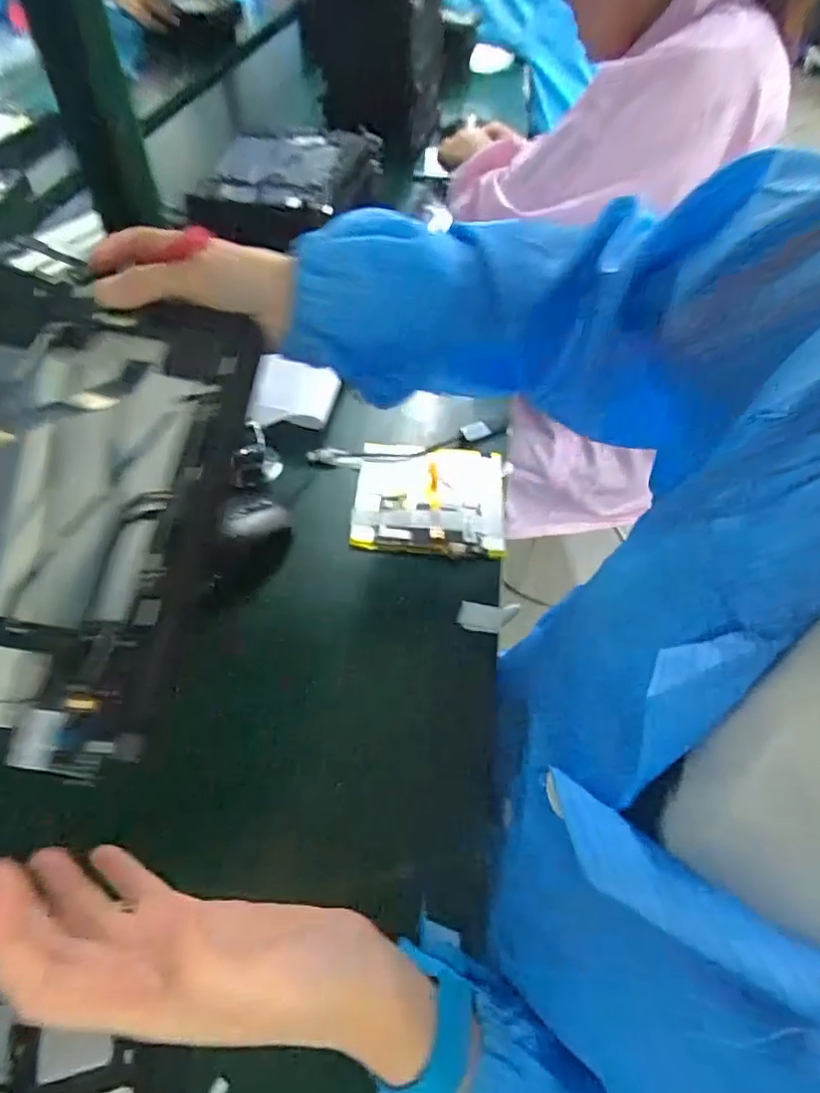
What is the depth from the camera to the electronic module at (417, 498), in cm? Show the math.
Opposite edges: (352, 505), (503, 505)
Real span across the view ≈ 13.6 cm
Apparent span = 503 - 352 = 151 px
Focal length ≈ 570 px
Distance from the camera = focal length * real span / apparent span = 570 * 13.6 / 151 = 51.3 cm
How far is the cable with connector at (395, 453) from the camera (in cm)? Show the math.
Opposite edges: (310, 463), (505, 430)
Real span across the view ≈ 19.1 cm
Apparent span = sqrt((505 - 310)^2 + (463 - 430)^2) = 198 px
Distance from the camera = focal length * real span / apparent span = 570 * 19.1 / 198 = 55.0 cm
